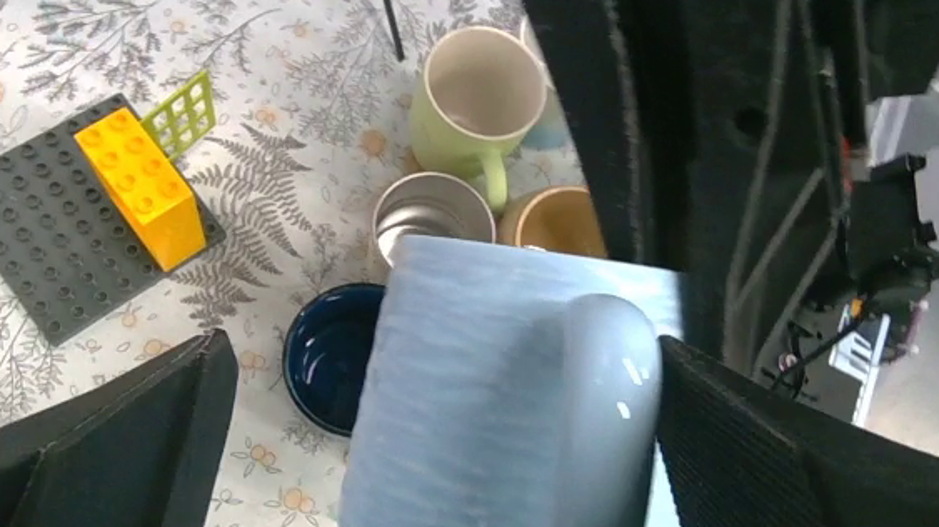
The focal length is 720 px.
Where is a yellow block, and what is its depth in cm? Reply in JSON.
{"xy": [150, 194], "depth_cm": 38.5}
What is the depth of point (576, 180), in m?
0.570
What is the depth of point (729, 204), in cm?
15.9
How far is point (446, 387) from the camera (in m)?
0.166
